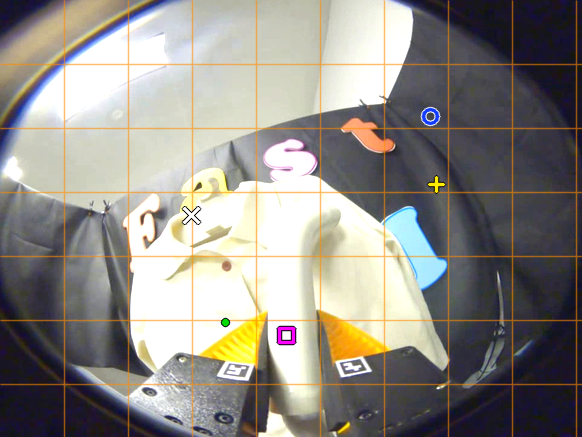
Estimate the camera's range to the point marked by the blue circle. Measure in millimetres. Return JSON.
{"estimate_mm": 643}
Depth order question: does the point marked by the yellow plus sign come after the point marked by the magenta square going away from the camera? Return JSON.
{"estimate": true}
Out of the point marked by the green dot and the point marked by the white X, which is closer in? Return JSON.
{"estimate": "point marked by the green dot"}
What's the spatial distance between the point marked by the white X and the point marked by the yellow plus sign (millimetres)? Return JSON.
{"estimate_mm": 777}
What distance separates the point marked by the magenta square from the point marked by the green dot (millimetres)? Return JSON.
{"estimate_mm": 149}
